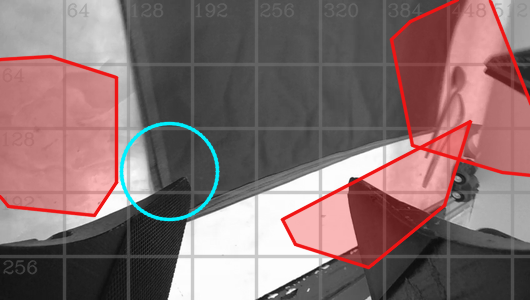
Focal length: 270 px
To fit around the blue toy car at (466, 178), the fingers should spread 6 centimeters.
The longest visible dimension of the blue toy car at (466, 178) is 10 centimeters.
